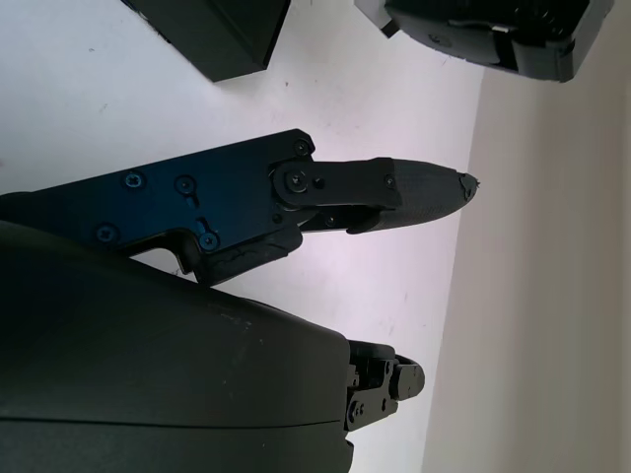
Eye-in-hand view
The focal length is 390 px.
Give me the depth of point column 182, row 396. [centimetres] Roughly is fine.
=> 6
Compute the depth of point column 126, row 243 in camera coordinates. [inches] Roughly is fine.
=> 3
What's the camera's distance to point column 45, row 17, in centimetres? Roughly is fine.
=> 14
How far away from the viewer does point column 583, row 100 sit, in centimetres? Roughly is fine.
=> 59
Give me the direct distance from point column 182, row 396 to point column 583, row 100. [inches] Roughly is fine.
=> 28
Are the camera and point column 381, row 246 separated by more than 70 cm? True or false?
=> false
